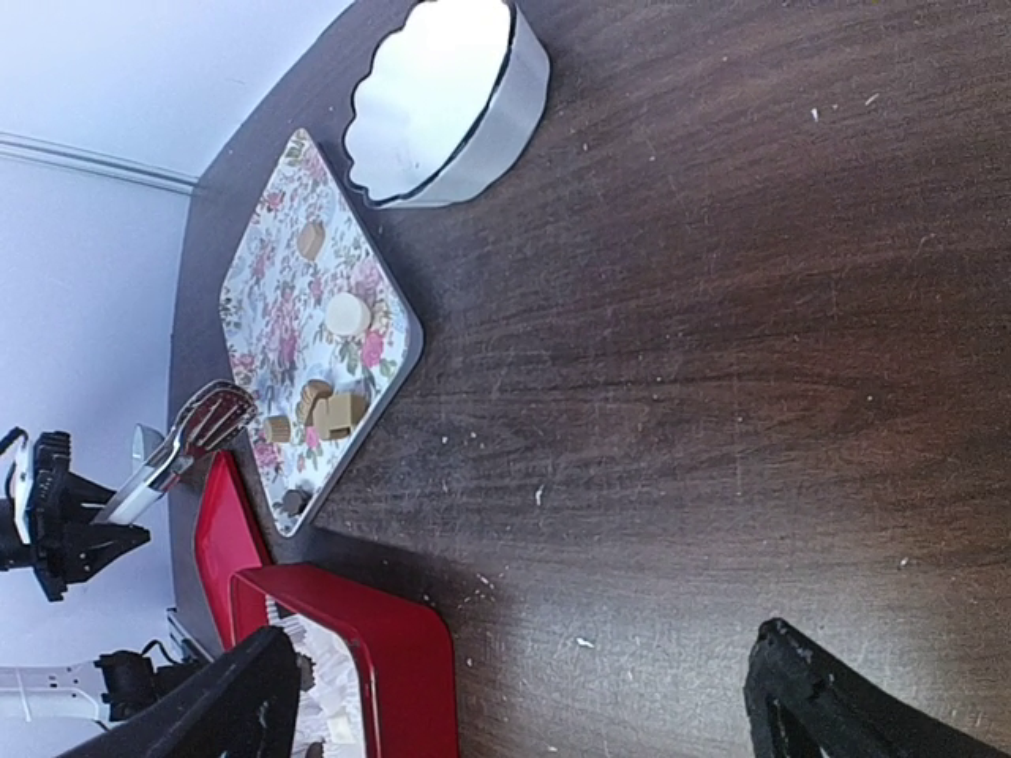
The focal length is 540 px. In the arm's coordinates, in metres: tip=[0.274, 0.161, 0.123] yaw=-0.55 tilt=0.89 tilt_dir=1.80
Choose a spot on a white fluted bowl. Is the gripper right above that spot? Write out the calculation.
White fluted bowl: at (451, 101)
Going straight down, the gripper lands at: (728, 563)
Offset right in the image: about -0.133 m
Offset up in the image: about 0.253 m
Image right, in the arm's axes = (cos(yaw), sin(yaw)) = (cos(-0.55), sin(-0.55)) = (0.853, -0.523)
Image up, in the arm's axes = (-sin(yaw), cos(yaw)) = (0.523, 0.853)
Move = offset right * image right + offset up * image up = -0.133 * (0.853, -0.523) + 0.253 * (0.523, 0.853) = (0.019, 0.285) m
Goal = tip + move = (0.274, 0.161) + (0.019, 0.285) = (0.293, 0.446) m
Length of the move = sqrt(0.019^2 + 0.285^2) = 0.286 m
Lined up (within 0.02 m)? 0.286 >= 0.02, so no
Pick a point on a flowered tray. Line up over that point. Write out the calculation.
Flowered tray: at (275, 291)
Going straight down, the gripper lands at: (728, 563)
Offset right in the image: about -0.363 m
Offset up in the image: about 0.190 m
Image right, in the arm's axes = (cos(yaw), sin(yaw)) = (cos(-0.55), sin(-0.55)) = (0.853, -0.523)
Image up, in the arm's axes = (-sin(yaw), cos(yaw)) = (0.523, 0.853)
Move = offset right * image right + offset up * image up = -0.363 * (0.853, -0.523) + 0.190 * (0.523, 0.853) = (-0.210, 0.352) m
Goal = tip + move = (0.274, 0.161) + (-0.210, 0.352) = (0.064, 0.513) m
Length of the move = sqrt((-0.210)^2 + 0.352^2) = 0.410 m
Lined up already (within 0.02 m)? 0.410 >= 0.02, so no
